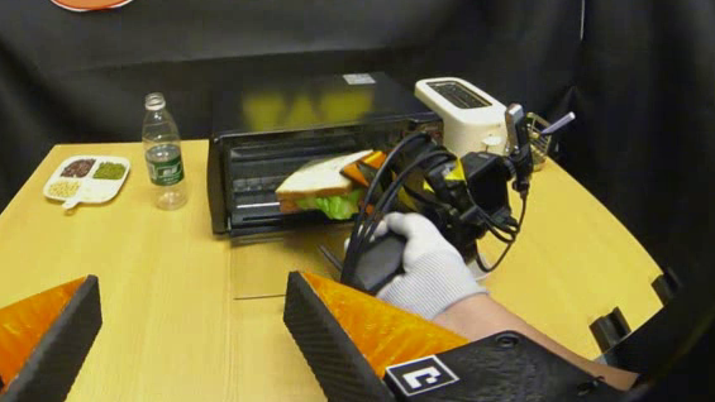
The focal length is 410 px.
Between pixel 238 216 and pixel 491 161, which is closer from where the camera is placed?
pixel 491 161

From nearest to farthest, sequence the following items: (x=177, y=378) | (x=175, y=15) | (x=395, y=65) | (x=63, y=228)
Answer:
(x=177, y=378) < (x=63, y=228) < (x=175, y=15) < (x=395, y=65)

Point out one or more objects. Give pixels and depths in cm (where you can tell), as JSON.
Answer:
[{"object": "water bottle", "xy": [162, 151]}, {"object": "sandwich", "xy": [327, 182]}, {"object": "divided snack plate", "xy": [86, 180], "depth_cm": 59.5}]

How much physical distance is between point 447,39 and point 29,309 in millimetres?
1026

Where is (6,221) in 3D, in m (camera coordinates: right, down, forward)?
(-0.553, 0.076, 0.481)

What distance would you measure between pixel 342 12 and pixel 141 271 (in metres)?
0.732

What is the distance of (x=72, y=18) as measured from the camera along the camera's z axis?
0.599 meters

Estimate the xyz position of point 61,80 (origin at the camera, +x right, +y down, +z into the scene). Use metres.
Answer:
(-0.635, -0.284, 0.664)

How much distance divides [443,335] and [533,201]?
26.45 inches

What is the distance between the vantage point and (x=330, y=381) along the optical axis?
0.376 ft

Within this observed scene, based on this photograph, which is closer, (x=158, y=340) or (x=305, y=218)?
(x=158, y=340)

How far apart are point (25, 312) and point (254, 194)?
0.515m

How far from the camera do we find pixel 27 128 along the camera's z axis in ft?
2.286

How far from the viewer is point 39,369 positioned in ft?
0.241

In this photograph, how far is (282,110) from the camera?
1.771 feet

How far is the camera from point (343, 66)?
0.880m

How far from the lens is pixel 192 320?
449 mm

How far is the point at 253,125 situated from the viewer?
0.494 m
